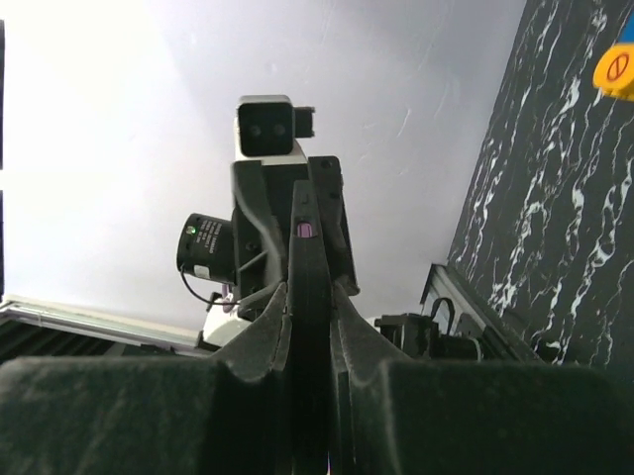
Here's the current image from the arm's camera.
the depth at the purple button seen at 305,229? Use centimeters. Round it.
14 cm

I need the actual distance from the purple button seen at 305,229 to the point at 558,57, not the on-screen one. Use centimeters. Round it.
55 cm

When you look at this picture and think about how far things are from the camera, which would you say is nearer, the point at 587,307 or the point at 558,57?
the point at 587,307

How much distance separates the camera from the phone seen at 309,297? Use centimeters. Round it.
11 cm

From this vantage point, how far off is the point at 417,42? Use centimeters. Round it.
72 cm

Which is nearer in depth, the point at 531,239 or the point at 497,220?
the point at 531,239

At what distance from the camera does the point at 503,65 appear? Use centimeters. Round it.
69 cm

